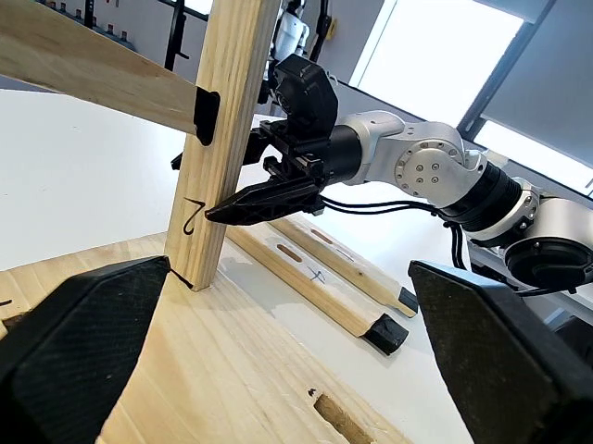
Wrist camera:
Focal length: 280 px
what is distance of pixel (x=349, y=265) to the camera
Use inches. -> 12.3 in
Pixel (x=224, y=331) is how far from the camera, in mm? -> 186 mm
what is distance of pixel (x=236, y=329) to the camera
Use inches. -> 7.5 in
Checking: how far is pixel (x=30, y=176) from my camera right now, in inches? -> 10.5 in
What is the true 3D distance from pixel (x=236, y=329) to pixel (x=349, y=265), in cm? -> 16.3 cm
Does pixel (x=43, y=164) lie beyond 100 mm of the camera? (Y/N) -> Y
